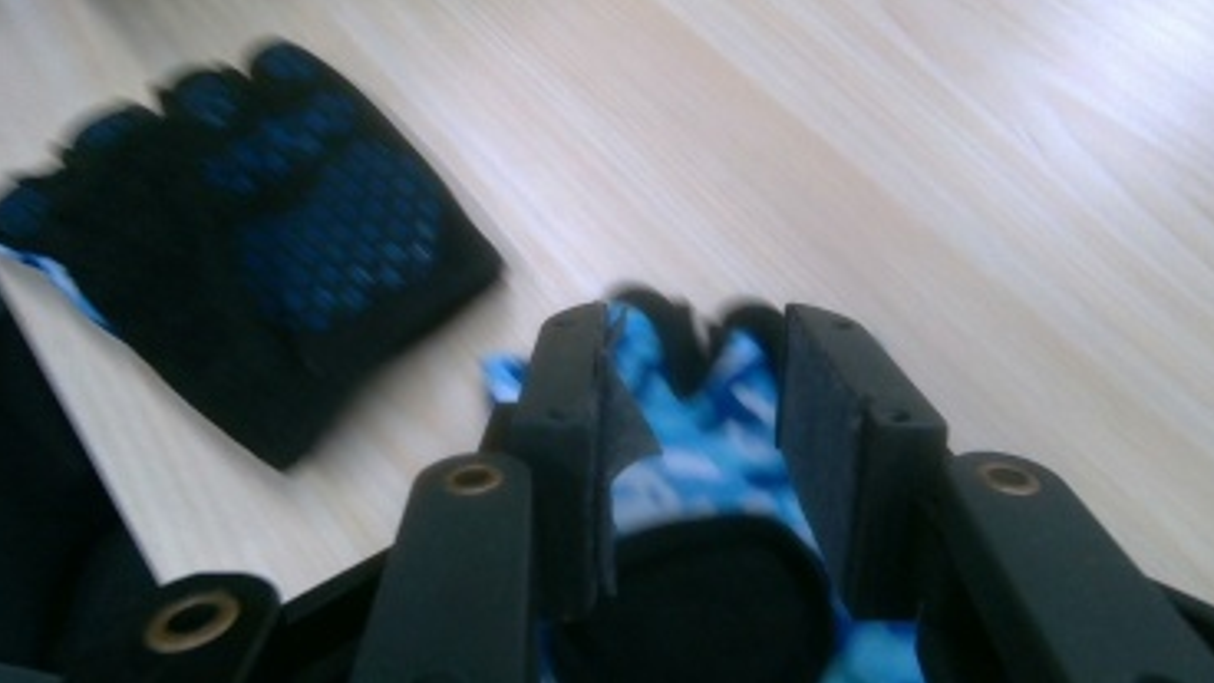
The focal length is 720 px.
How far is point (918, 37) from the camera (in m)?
0.22
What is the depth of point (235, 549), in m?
0.15
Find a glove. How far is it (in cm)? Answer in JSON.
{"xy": [242, 222], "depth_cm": 17.3}
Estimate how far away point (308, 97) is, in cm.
19.2
